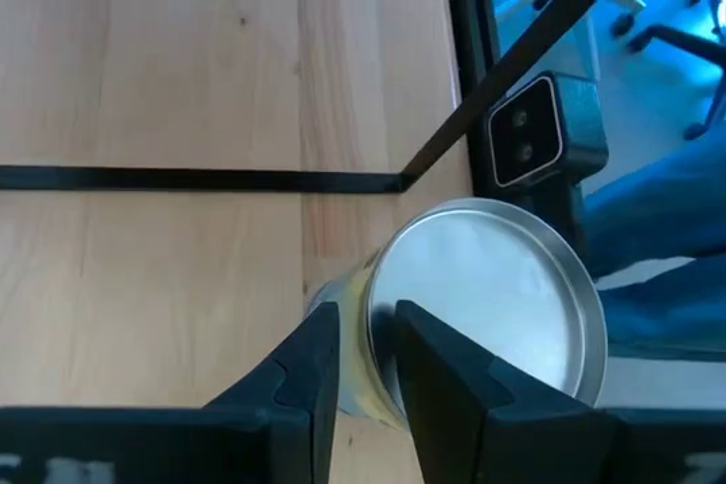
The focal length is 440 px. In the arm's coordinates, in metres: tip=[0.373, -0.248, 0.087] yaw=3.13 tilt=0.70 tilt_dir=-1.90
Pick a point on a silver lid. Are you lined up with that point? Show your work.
Silver lid: pixel (475, 261)
Where the gripper would land if lowered straight down: (361, 323)
Offset right in the picture ≈ 0.036 m
Offset up in the picture ≈ 0.018 m
Picture right, in the arm's axes = (cos(yaw), sin(yaw)) = (cos(3.13), sin(3.13)) = (-1.000, 0.012)
Picture up, in the arm's axes = (-sin(yaw), cos(yaw)) = (-0.012, -1.000)
Move = offset right × picture right + offset up × picture up = 0.036 × (-1.000, 0.012) + 0.018 × (-0.012, -1.000) = (-0.036, -0.018) m
Target = tip + move = (0.373, -0.248) + (-0.036, -0.018) = (0.337, -0.266) m
Length of the move = √((-0.036)² + (-0.018)²) = 0.040 m
Lined up (within 0.02 m)? 0.040 ≥ 0.02, so no
